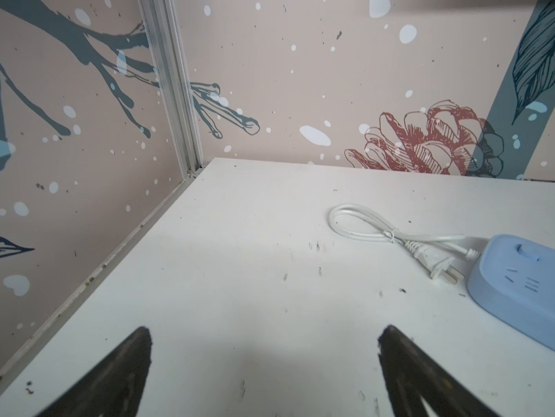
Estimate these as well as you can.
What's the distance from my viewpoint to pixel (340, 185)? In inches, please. 16.2 in.
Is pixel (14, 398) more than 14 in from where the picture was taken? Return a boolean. False
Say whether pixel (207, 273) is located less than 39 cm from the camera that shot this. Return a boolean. True
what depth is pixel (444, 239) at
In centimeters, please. 26.1 cm.
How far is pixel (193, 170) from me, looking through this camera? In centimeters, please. 52.2 cm.
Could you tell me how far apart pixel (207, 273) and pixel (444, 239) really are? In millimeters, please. 261 mm.
